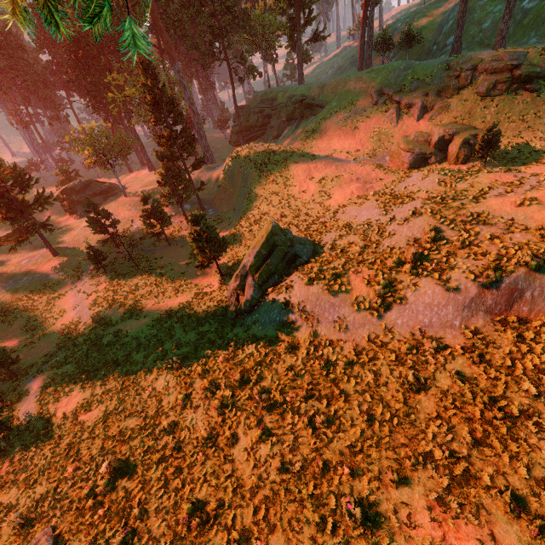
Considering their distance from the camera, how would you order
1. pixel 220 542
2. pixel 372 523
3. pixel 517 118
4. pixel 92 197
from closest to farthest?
pixel 372 523 < pixel 220 542 < pixel 517 118 < pixel 92 197

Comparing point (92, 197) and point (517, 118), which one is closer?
point (517, 118)

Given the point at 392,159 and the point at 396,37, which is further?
the point at 396,37

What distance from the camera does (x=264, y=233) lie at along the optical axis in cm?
1529

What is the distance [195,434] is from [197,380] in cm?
247

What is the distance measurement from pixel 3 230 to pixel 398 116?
198 feet

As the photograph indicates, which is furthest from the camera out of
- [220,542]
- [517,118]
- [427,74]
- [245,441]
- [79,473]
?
[427,74]

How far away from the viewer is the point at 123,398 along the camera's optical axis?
14234mm

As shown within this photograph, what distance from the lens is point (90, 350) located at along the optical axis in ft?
62.1

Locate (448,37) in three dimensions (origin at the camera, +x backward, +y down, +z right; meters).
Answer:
(-39.16, -33.71, 25.27)

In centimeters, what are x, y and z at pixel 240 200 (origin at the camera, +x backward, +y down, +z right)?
(-3353, -885, -393)

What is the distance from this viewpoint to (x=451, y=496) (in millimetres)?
6379

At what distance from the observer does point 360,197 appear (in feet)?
70.7

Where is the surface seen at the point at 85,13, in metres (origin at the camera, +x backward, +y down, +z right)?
(-1.22, -1.16, -0.84)

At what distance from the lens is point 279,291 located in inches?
571

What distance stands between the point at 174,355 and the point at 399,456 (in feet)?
38.7

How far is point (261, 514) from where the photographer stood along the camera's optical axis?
25.0 ft

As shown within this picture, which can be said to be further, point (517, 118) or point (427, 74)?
point (427, 74)

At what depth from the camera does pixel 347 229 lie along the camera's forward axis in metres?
16.7

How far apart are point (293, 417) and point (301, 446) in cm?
105

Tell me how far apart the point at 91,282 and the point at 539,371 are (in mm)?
33192

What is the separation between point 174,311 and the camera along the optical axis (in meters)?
20.8

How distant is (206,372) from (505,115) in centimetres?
3288
